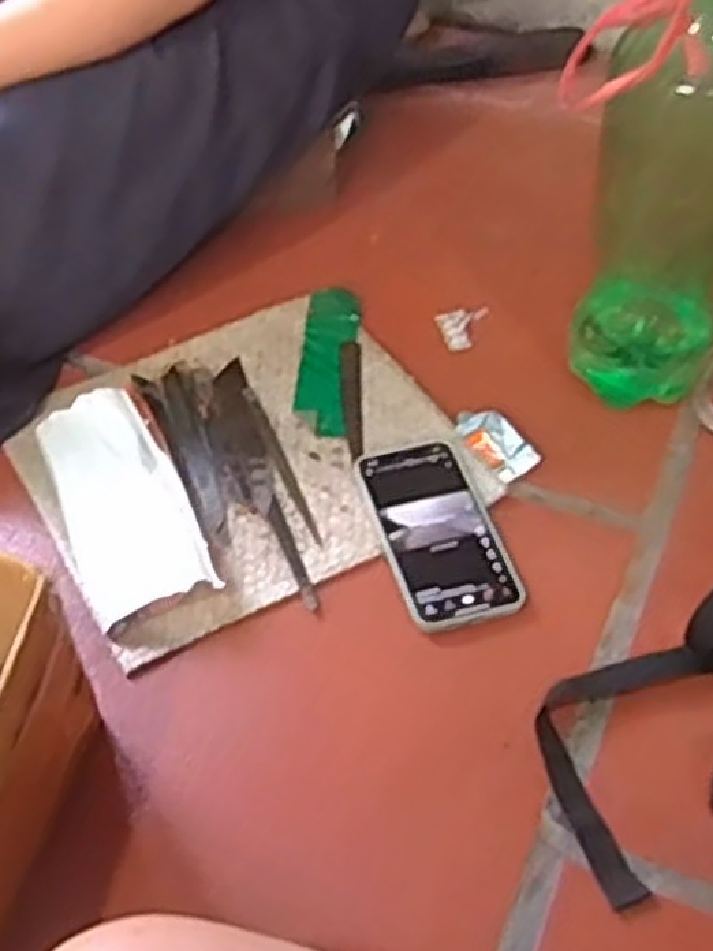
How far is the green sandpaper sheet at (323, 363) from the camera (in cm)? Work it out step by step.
Edge pixels: (339, 287), (316, 435)
Actual size parallel to the image plane ≈ 12.0 cm
Size in pixels = √((339 - 316)² + (435 - 287)²) = 150 px
Focal length ≈ 1080 px
Distance = focal length × actual size / size in pixels = 1080 × 12.0 / 150 = 86.4 cm
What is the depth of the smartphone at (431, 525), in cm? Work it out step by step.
Edge pixels: (405, 448), (477, 623)
Actual size parallel to the image plane ≈ 13.3 cm
Size in pixels = √((477 - 405)² + (623 - 448)²) = 189 px
Distance = focal length × actual size / size in pixels = 1080 × 13.3 / 189 = 76.0 cm
